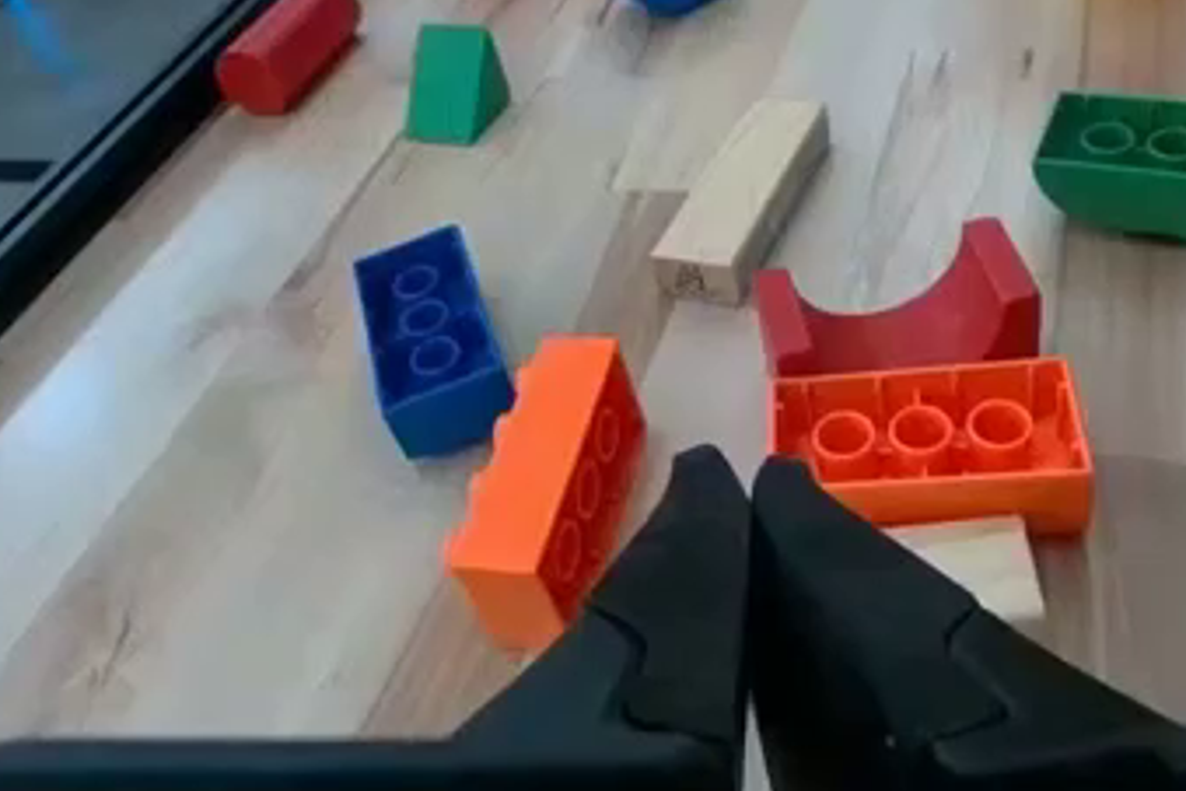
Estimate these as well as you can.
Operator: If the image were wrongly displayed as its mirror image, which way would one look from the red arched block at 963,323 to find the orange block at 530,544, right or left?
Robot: Right
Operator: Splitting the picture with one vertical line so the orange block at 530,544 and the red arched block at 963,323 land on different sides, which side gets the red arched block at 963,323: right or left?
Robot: Right
